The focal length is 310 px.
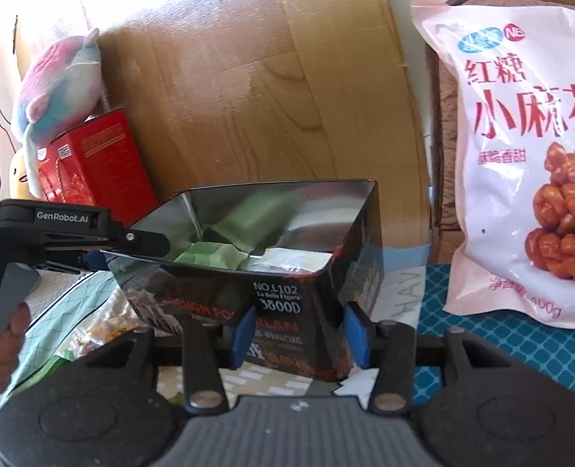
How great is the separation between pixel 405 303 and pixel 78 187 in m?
0.391

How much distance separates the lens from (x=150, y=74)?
32.0 centimetres

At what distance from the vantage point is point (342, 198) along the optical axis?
0.783 feet

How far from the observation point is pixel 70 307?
12.10 inches

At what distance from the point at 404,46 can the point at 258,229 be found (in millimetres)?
209

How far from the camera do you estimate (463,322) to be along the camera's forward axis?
0.570ft

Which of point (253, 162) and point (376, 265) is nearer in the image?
point (376, 265)

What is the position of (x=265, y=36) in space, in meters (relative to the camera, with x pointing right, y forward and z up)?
(-0.021, 0.241, 0.178)

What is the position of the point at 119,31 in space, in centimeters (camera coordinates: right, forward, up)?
(-22.3, 30.1, 26.6)

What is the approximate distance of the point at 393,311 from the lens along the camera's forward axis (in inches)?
8.15

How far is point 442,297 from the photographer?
7.95 inches

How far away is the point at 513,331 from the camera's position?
149 millimetres

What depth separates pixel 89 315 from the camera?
292 millimetres

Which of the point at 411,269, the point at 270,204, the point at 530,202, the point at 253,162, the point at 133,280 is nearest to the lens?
the point at 530,202

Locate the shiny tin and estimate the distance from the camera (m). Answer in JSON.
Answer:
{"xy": [305, 285], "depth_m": 0.140}

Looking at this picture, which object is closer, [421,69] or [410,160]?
[421,69]

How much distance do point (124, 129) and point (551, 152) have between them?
1.473 ft

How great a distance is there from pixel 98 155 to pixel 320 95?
27.8cm
